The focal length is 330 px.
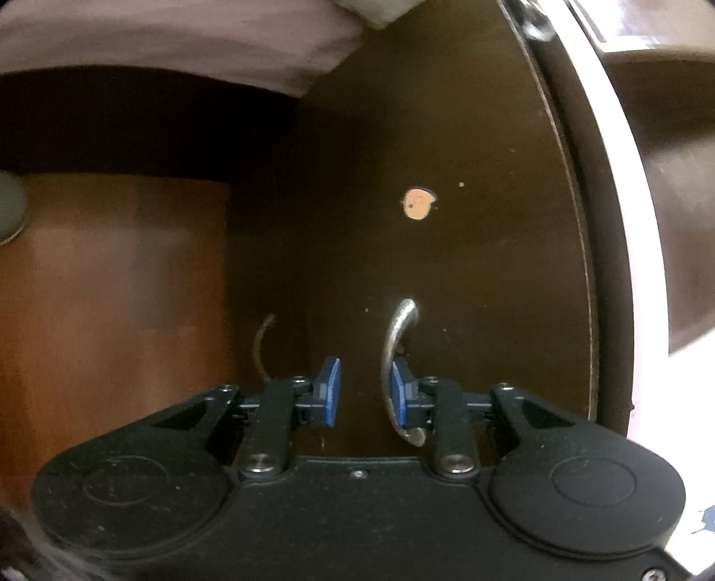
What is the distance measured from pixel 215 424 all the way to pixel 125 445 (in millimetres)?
24

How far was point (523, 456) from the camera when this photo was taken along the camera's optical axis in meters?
0.056

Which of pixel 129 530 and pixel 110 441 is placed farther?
pixel 110 441

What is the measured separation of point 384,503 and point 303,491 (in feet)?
0.046

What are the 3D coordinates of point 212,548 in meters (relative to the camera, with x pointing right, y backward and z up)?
(-0.021, -0.033, -0.036)

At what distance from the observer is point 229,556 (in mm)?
33

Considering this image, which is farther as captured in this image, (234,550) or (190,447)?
(190,447)

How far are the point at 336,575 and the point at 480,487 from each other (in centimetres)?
3.1

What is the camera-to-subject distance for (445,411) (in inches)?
3.29

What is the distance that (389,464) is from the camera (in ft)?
0.199

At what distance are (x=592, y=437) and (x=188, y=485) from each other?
0.279 ft

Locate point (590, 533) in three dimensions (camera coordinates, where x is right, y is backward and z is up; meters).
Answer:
(0.035, -0.032, -0.037)

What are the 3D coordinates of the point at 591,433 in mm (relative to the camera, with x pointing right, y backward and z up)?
(54, -59, -33)

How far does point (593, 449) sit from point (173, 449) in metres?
0.090

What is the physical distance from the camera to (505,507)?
0.139 ft

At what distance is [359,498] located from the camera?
48 millimetres

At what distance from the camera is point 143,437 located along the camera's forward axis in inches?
2.28

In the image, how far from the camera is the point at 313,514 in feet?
0.145

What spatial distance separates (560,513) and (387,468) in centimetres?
3.4

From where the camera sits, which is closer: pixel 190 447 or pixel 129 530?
pixel 129 530

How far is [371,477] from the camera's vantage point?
0.054 m
